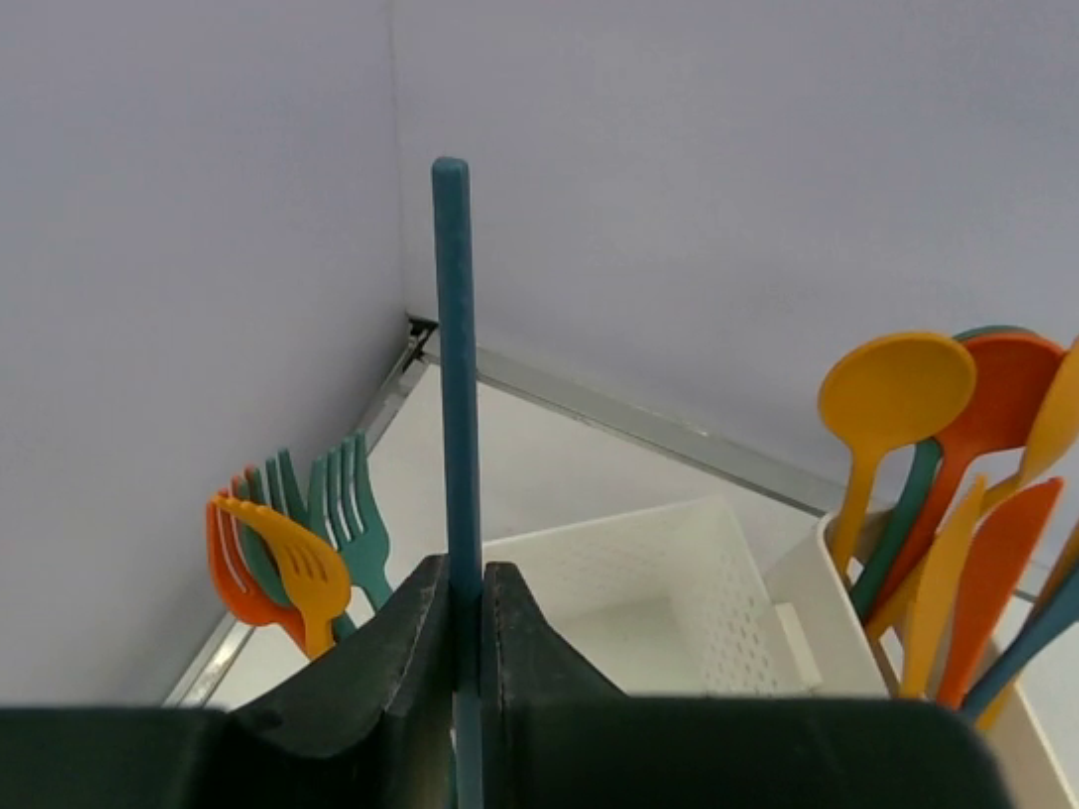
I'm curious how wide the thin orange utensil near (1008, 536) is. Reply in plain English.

Somewhere near 1.3 cm.

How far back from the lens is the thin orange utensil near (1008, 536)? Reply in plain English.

Approximately 19.6 cm.

